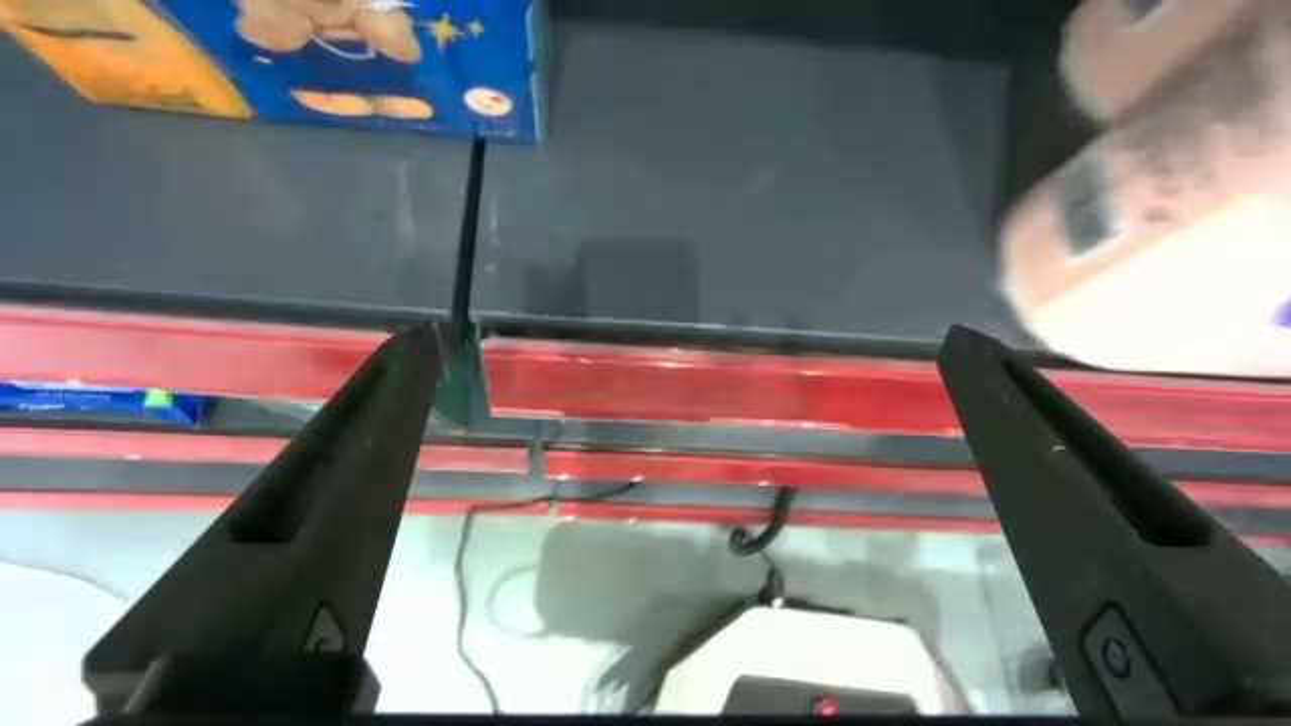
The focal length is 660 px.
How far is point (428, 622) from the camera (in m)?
1.093
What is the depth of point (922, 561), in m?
1.199
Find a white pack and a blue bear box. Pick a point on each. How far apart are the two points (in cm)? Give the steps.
White pack: pixel (1170, 222), depth ≈ 19.4 cm
Blue bear box: pixel (303, 51), depth ≈ 20.8 cm
Difference across the image ≈ 26.8 cm
Depth difference = 20.8 − 19.4 = 1.4 cm
Straight-line distance = √(difference across the image² + depth difference²) = √(26.8² + 1.4²) = 26.8 cm
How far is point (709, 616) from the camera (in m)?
1.126
